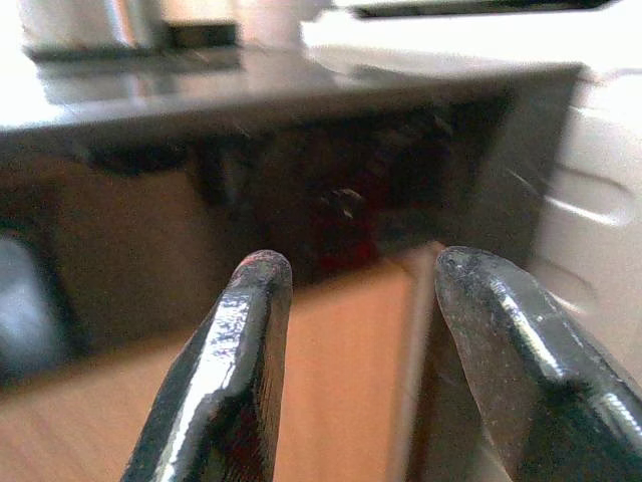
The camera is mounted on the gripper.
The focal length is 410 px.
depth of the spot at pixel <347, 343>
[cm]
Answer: 31.2 cm.
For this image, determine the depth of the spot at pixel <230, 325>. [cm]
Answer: 6.5 cm.
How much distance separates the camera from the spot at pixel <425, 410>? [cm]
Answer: 40.9 cm.
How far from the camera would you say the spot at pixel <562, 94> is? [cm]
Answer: 27.2 cm.
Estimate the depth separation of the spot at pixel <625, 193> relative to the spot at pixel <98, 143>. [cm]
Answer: 15.2 cm.
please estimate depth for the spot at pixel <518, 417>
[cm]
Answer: 6.5 cm.
